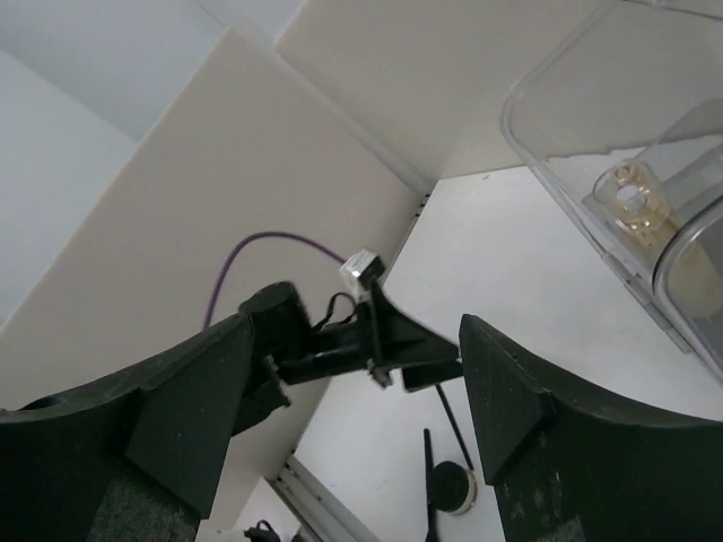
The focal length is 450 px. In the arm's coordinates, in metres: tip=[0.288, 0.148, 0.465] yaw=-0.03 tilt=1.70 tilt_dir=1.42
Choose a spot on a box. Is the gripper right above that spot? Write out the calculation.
Box: pixel (566, 146)
Going straight down, the gripper lands: below the image
Error right in the image ≈ 0.090 m
Error up in the image ≈ 0.329 m
Image right, in the arm's axes = (cos(yaw), sin(yaw)) = (cos(-0.03), sin(-0.03)) = (1.000, -0.030)
Image up, in the arm's axes = (-sin(yaw), cos(yaw)) = (0.030, 1.000)
Move = error right × image right + error up × image up = 0.090 × (1.000, -0.030) + 0.329 × (0.030, 1.000) = (0.100, 0.326) m
Goal = tip + move = (0.288, 0.148) + (0.100, 0.326) = (0.388, 0.474) m
Length of the move = √(0.100² + 0.326²) = 0.341 m
Lined up (within 0.02 m)? 0.341 ≥ 0.02, so no
